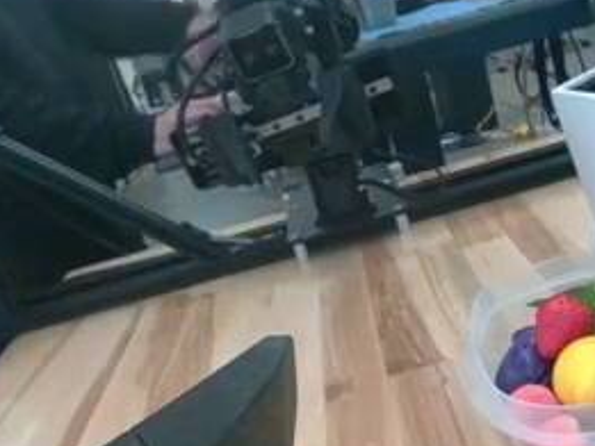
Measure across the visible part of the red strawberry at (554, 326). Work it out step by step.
Physical span: about 3.3 cm
Opposite edges: (536, 338), (587, 305)
Span in pixels = sqrt((587 - 536)^2 + (338 - 305)^2) = 61 px
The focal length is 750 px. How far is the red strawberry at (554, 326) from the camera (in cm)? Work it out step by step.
Distance from the camera = focal length * physical span / span in pixels = 750 * 3.3 / 61 = 40.6 cm
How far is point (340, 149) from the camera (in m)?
0.553
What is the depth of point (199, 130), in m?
0.563
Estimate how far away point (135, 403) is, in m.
0.549
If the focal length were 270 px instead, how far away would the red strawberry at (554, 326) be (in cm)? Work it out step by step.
Distance from the camera = focal length * physical span / span in pixels = 270 * 3.3 / 61 = 14.6 cm
